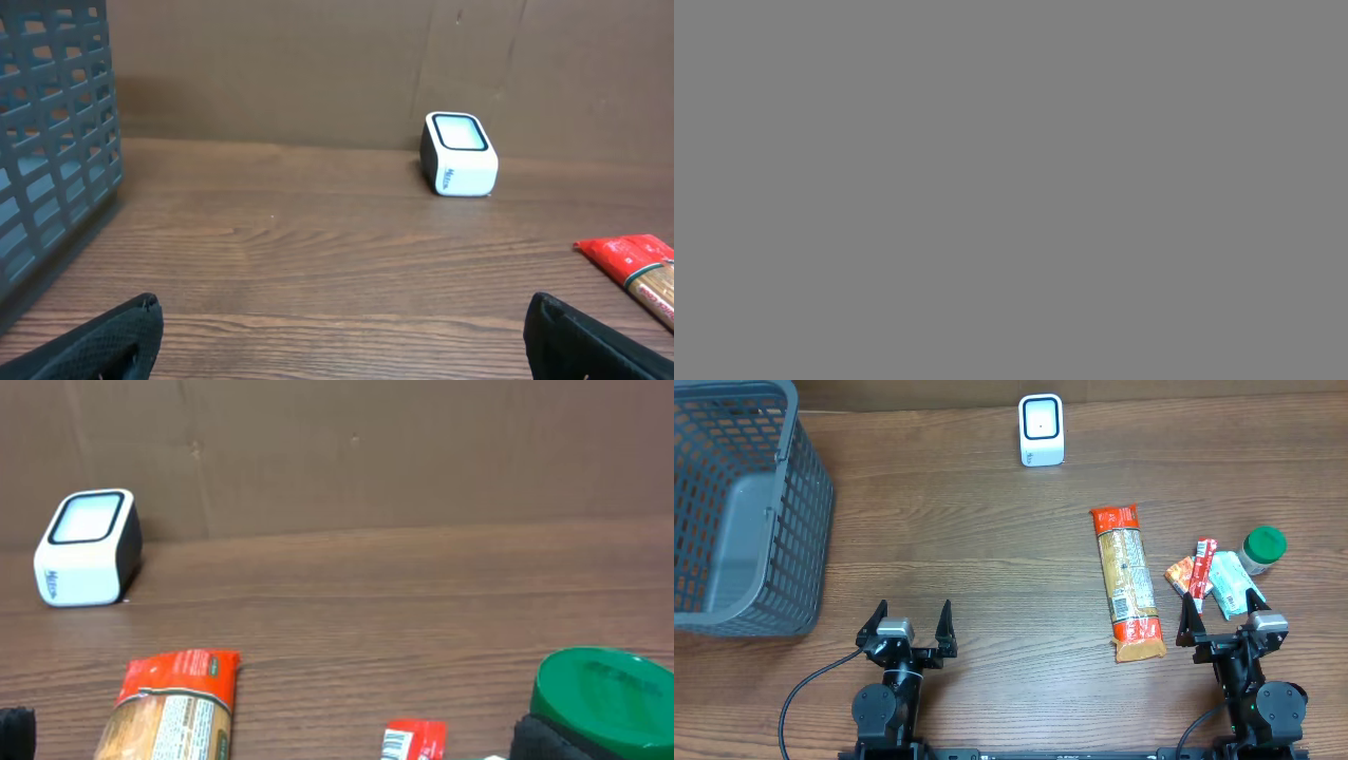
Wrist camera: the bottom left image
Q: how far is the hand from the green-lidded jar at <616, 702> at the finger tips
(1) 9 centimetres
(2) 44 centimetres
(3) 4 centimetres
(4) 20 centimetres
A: (4) 20 centimetres
